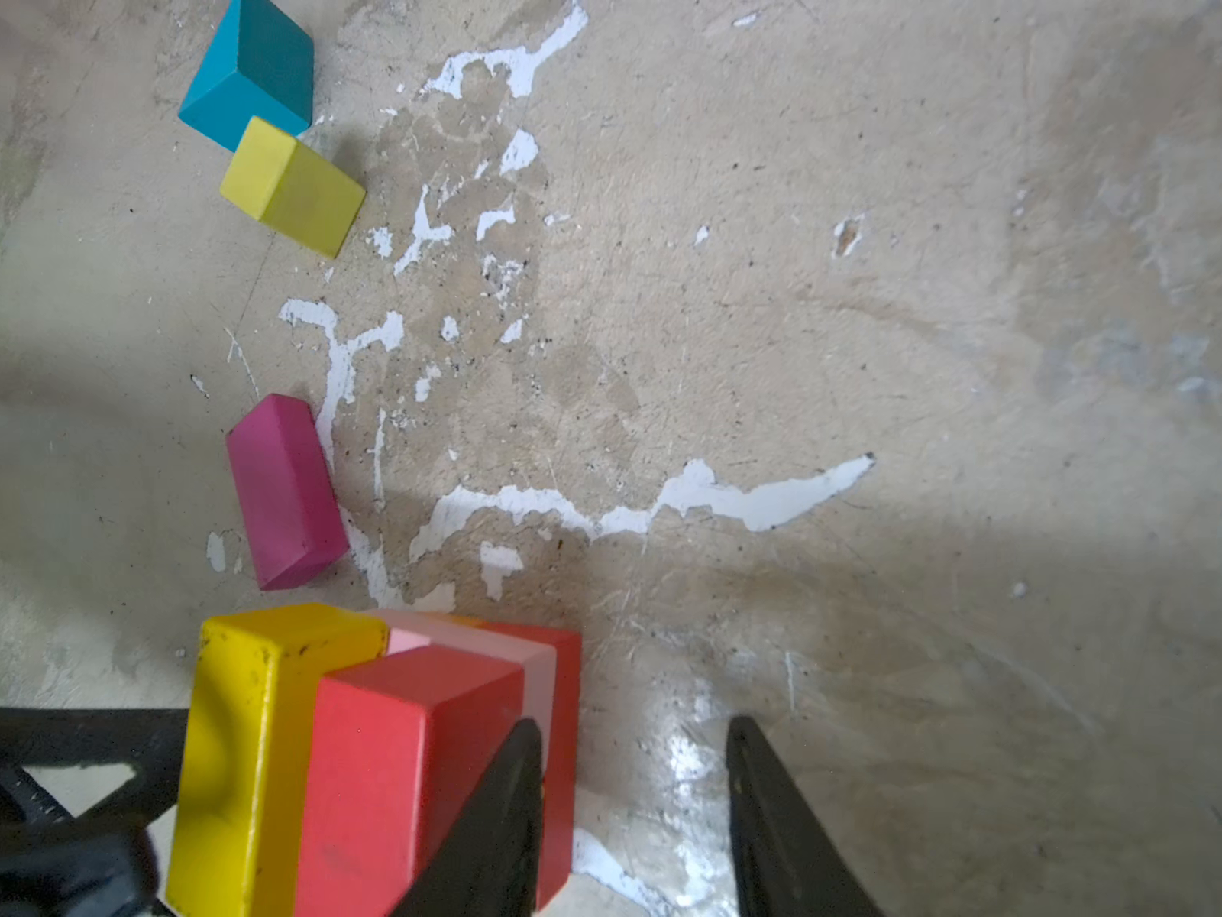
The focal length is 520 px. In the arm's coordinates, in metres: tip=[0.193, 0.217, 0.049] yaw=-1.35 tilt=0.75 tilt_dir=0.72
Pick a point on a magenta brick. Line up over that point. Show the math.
Magenta brick: at (285, 493)
Going straight down, the gripper lands at: (689, 697)
Error right in the picture ≈ -0.138 m
Error up in the picture ≈ 0.052 m
Picture right, in the arm's axes = (cos(yaw), sin(yaw)) = (cos(-1.35), sin(-1.35)) = (0.219, -0.976)
Picture up, in the arm's axes = (-sin(yaw), cos(yaw)) = (0.976, 0.219)
Move = error right × picture right + error up × picture up = -0.138 × (0.219, -0.976) + 0.052 × (0.976, 0.219) = (0.021, 0.146) m
New position = tip + move = (0.193, 0.217) + (0.021, 0.146) = (0.214, 0.363) m
Length of the move = √(0.021² + 0.146²) = 0.148 m
Lined up to begin with (within 0.02 m)? 0.148 ≥ 0.02, so no
